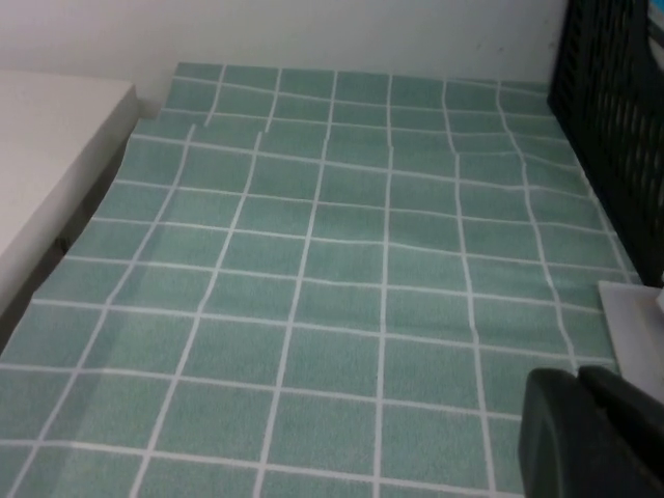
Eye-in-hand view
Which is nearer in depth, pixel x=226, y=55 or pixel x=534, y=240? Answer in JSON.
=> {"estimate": "pixel x=534, y=240"}
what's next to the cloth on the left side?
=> a pale, flat-topped block or ledge is next to the cloth on the left.
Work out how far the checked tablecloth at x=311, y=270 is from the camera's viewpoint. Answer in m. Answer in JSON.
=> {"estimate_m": 0.394}
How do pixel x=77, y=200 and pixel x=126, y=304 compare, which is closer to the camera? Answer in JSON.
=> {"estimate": "pixel x=126, y=304"}
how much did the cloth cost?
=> can't tell from the photo
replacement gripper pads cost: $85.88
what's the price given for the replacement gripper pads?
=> $85.88
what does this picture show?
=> a green cloth with a white grid pattern spread over a flat surface, with a pale block on the left, dark mesh on the right and part of a dark gripper in the bottom right corner.
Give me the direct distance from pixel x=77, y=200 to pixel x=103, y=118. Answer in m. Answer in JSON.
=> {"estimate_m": 0.079}
